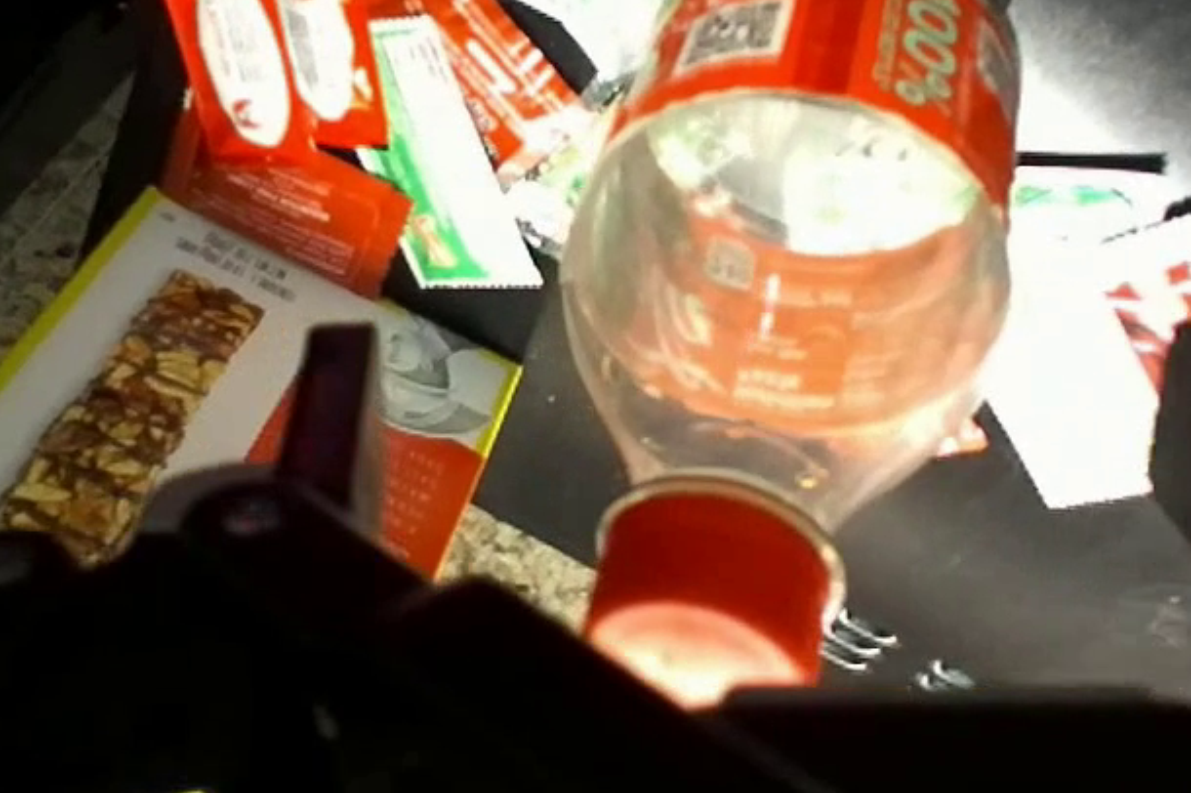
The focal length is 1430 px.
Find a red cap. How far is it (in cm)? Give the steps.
Pixel: (711, 573)
Endpoints: (597, 576), (823, 622)
Span in the image = √((823 − 597)² + (622 − 576)²) = 231 px
Physical span ≈ 2.7 cm
Distance from the camera = focal length × physical span / span in the image = 1430 × 2.7 / 231 = 16.7 cm
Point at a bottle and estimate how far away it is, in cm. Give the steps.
Pixel: (781, 260)
Endpoints: (610, 137), (1006, 302)
Span in the image = √((1006 − 610)² + (302 − 137)²) = 429 px
Physical span ≈ 6.5 cm
Distance from the camera = focal length × physical span / span in the image = 1430 × 6.5 / 429 = 21.7 cm
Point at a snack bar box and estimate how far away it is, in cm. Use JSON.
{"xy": [174, 280], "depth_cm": 44.1}
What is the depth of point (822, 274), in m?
0.21
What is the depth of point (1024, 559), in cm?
45.6
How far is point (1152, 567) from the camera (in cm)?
44.3
